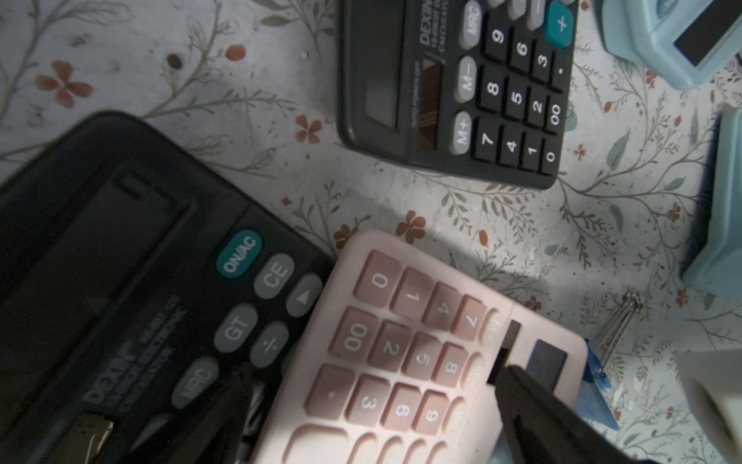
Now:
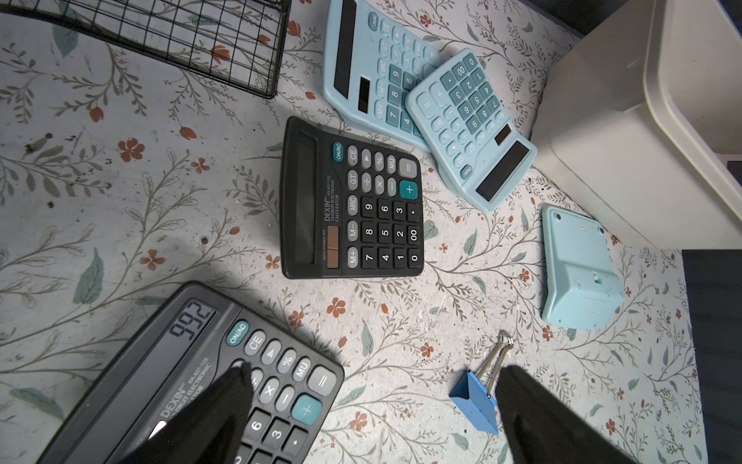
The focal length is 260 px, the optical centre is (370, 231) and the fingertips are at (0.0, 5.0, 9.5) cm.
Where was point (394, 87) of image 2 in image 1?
out of view
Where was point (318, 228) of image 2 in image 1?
[407, 59]
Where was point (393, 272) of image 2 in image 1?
[514, 176]
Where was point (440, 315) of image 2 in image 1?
[558, 257]
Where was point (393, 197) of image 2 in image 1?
[537, 32]
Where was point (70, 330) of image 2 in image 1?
out of view
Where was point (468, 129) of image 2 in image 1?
out of view
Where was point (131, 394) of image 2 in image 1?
out of view
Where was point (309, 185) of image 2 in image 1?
out of view
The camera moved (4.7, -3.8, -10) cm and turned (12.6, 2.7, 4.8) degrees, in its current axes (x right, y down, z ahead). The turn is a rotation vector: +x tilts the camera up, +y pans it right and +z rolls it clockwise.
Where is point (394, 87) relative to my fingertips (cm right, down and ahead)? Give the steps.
In image 1: out of view, so can't triangulate
Depth: about 26.4 cm
Right of the camera: about 2.5 cm
Down from the camera: about -13.7 cm
From the fingertips = (right, down, depth) - fingertips = (2.5, -13.7, 26.4) - (0.0, 5.0, 9.5) = (2.5, -18.7, 16.9) cm
Would closing now pinch that exact spot? no
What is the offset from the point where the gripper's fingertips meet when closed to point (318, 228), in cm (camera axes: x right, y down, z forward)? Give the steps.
In image 1: (407, 59)
Lens distortion: small
With the camera's turn undone = (407, 59) rotated by (-12.6, -2.7, -4.8) degrees = (381, 131)
Disparity in y = 131 - 228 = -97 px
Pixels from centre = 131 - 231 = -100 px
Depth = (focal length * move down - pixels from centre * move ahead) / disparity = (260 * (-3.8) - (-100) * (-10)) / (-97) = (-988 - 1000) / (-97) = -1988 / (-97) = 20.5 cm
Right of the camera = (x - centre x) * depth / focal length = (318 - 370) * 20.5 / 260 = -4.1 cm
Down from the camera = (y - centre y) * depth / focal length = (228 - 231) * 20.5 / 260 = -0.2 cm
From the fingertips = (right, down, depth) - fingertips = (-4.1, -0.2, 20.5) - (0.0, 5.0, 9.5) = (-4.1, -5.2, 11.0) cm
Would closing now pinch that exact spot? no
